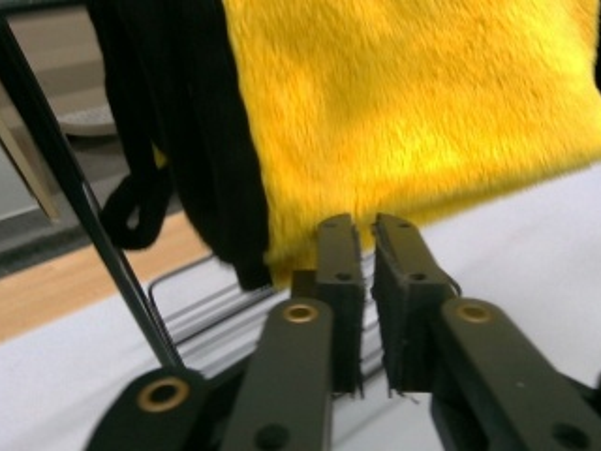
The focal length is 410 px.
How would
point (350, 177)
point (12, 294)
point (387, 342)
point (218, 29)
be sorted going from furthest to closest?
point (12, 294)
point (350, 177)
point (218, 29)
point (387, 342)

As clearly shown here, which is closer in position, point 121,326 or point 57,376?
point 57,376

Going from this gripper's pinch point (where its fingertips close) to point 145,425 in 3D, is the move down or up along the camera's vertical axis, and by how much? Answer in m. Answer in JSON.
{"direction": "down", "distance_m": 0.018}

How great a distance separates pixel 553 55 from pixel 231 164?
12.5cm

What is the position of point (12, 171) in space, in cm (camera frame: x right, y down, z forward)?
(-82.4, -15.3, 120.4)

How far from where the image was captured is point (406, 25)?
136 millimetres

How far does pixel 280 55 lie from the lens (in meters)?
0.122

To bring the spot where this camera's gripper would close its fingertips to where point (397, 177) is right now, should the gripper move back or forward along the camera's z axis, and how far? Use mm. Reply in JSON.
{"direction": "forward", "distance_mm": 26}

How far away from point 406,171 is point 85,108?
133.4 cm

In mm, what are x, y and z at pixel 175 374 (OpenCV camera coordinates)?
(-19, 22, 62)

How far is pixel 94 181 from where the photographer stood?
1.512 metres

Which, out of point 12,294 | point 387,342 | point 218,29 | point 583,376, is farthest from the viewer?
point 12,294

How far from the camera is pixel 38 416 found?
0.940 feet

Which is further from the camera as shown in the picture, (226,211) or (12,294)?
(12,294)

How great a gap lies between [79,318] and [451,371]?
0.352 meters

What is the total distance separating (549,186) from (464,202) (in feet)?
1.288

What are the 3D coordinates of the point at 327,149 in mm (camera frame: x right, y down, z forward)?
(9, -25, 133)

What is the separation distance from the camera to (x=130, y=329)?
1.095 feet

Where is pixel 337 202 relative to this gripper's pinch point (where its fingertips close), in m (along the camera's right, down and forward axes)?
(-0.004, -0.015, 0.020)

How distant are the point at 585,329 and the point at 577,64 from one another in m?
0.260

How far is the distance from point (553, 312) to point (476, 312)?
327 mm

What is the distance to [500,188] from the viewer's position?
0.145 meters

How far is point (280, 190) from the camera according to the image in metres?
0.125

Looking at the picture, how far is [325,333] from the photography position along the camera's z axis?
0.210ft

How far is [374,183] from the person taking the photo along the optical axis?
5.44 inches

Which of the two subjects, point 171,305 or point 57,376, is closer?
point 57,376

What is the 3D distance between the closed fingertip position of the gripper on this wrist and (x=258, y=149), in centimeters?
4.2
